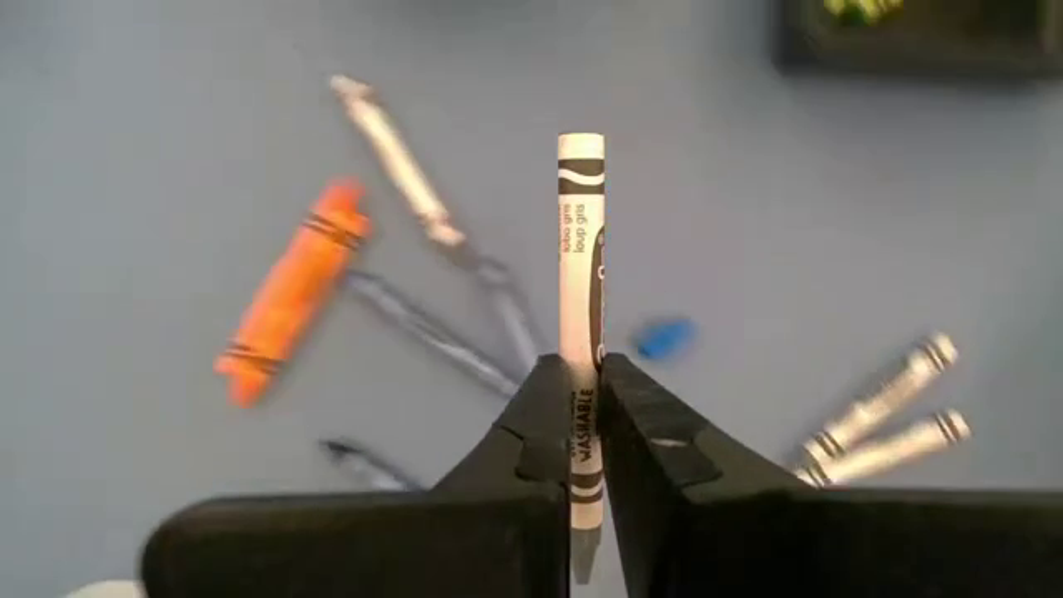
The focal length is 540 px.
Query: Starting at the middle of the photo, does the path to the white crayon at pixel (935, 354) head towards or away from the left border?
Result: away from
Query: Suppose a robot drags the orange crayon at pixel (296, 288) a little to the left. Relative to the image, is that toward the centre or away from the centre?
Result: away from the centre
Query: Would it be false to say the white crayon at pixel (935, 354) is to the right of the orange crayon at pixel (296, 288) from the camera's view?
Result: no
